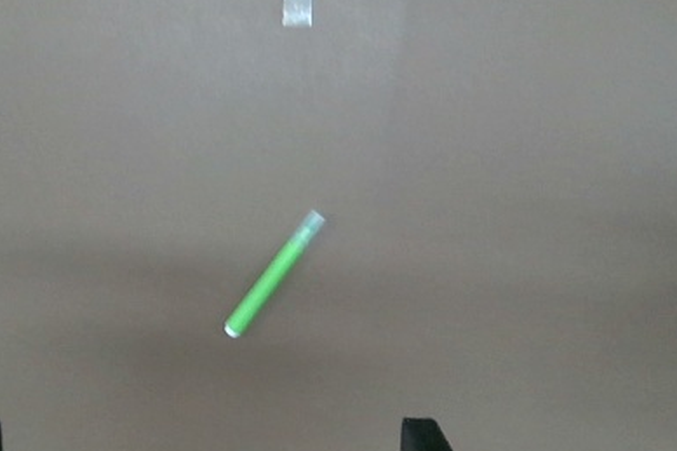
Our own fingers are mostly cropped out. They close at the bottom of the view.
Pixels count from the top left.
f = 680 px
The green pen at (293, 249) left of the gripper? Nope
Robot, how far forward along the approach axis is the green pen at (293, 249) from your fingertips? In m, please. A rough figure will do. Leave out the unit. 0.42
